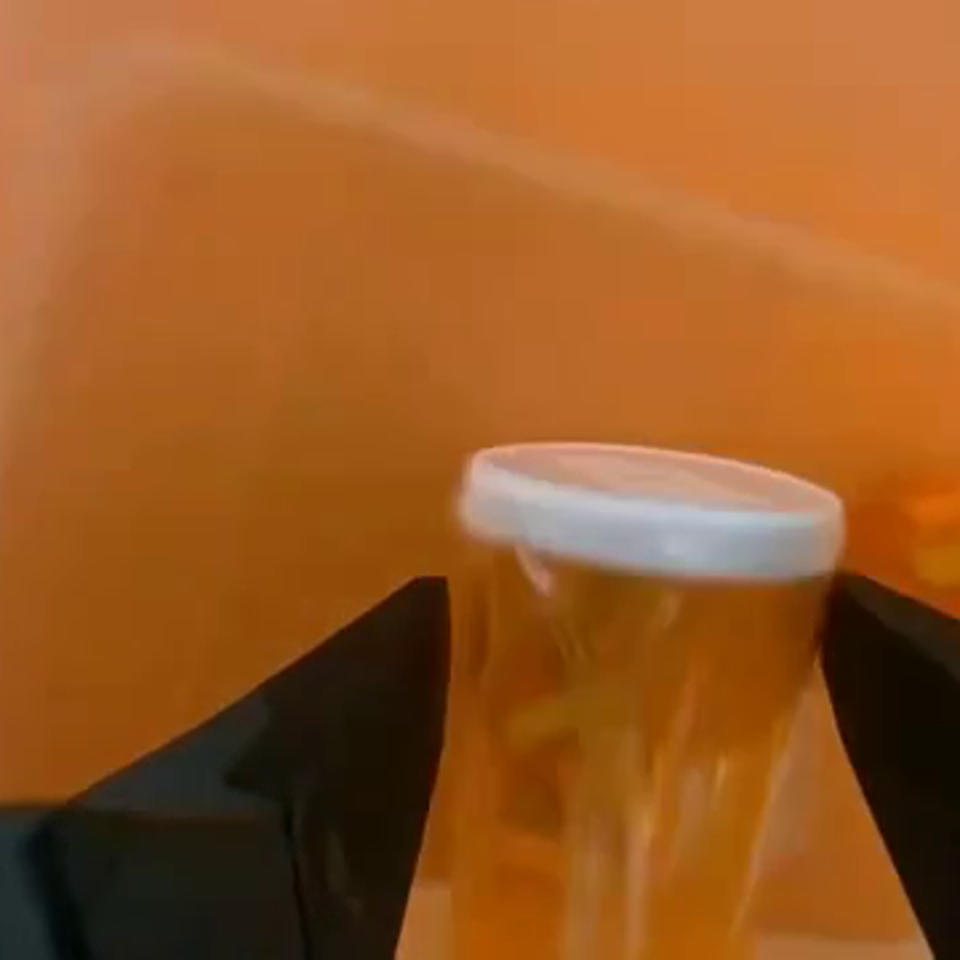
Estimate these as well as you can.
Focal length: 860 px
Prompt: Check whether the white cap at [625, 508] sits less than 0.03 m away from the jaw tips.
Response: Yes.

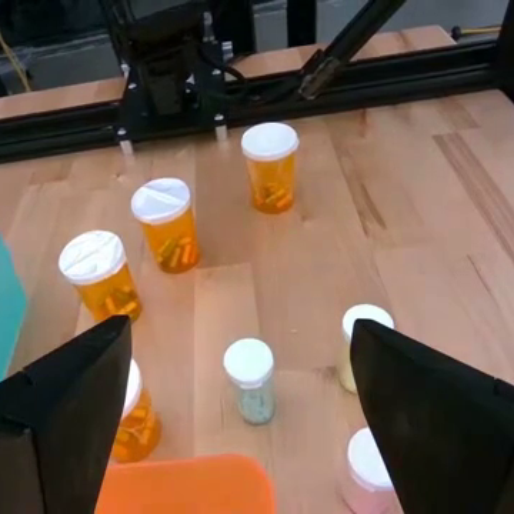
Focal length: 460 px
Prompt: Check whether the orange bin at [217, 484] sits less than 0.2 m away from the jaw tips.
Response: Yes.

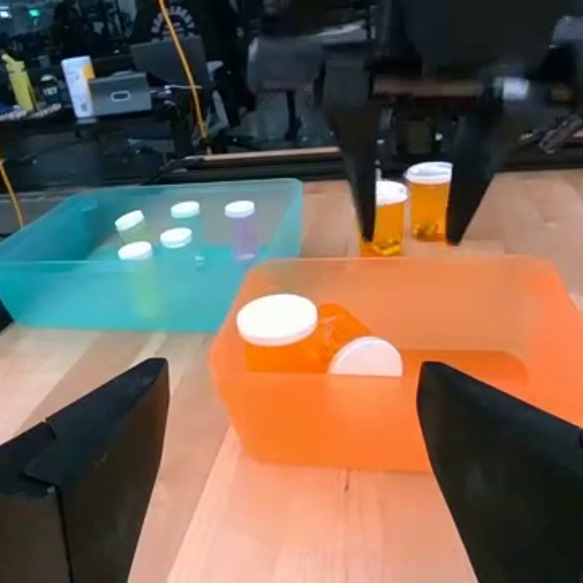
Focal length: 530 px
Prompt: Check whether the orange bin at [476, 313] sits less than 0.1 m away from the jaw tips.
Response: No.

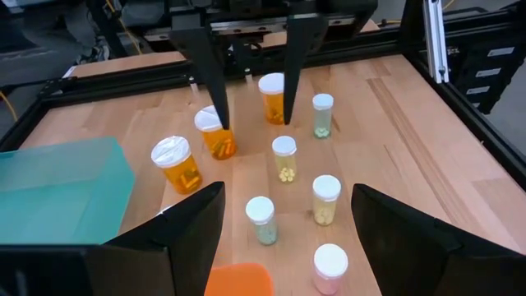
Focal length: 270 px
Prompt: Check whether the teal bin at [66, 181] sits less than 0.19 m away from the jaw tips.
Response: No.

